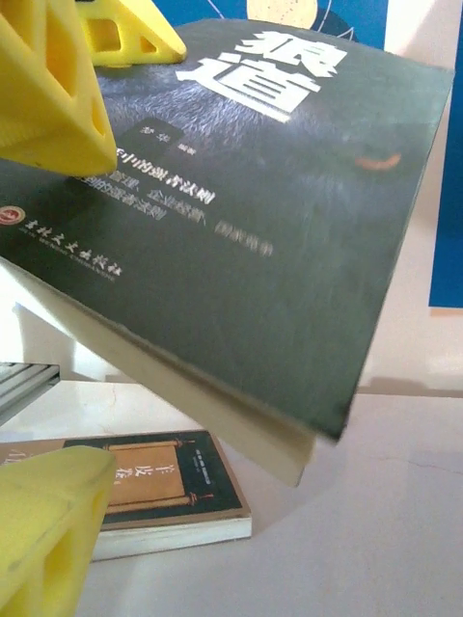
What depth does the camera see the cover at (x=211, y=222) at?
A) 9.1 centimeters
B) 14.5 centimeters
A)
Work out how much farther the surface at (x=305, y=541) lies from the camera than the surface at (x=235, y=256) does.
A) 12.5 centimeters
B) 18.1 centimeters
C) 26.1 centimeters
B)
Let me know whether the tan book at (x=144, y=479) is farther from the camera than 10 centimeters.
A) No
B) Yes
B)
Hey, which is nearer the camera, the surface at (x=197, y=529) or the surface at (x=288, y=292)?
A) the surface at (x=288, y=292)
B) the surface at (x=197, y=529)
A)
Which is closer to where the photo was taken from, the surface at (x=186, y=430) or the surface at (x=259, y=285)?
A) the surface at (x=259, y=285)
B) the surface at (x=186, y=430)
A)
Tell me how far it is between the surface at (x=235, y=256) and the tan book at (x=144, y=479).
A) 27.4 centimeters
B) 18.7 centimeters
A)
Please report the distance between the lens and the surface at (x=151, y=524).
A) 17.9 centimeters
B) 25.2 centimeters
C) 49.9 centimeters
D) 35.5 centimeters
B)
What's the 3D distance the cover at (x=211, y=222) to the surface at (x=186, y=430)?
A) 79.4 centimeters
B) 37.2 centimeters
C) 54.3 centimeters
B)
